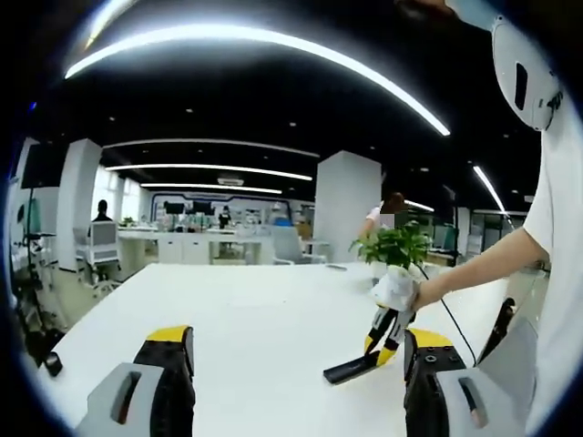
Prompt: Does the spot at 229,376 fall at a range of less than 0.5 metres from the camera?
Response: yes

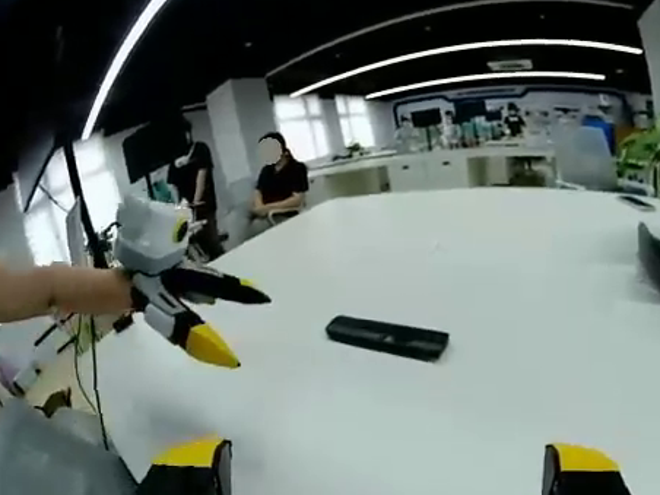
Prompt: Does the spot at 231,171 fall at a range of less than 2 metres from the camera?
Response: no

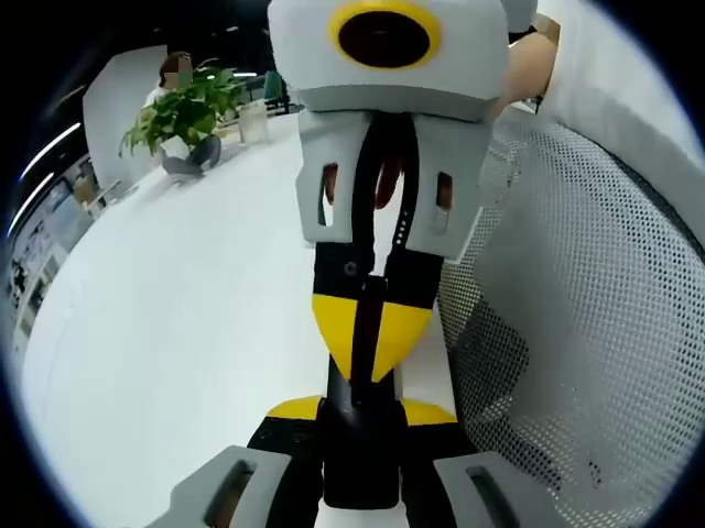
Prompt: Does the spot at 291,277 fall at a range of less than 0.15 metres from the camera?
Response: no

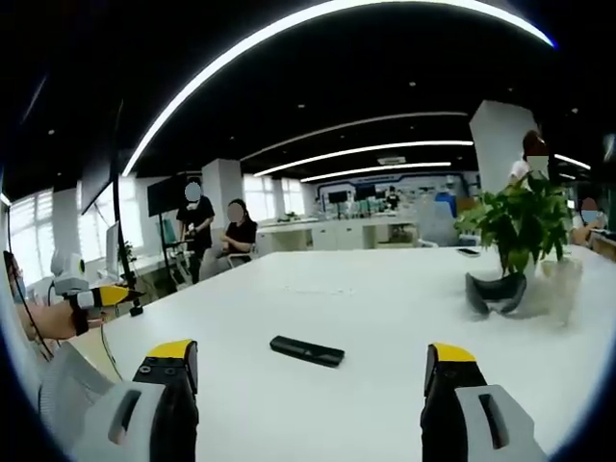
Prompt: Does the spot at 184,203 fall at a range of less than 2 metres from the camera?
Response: yes

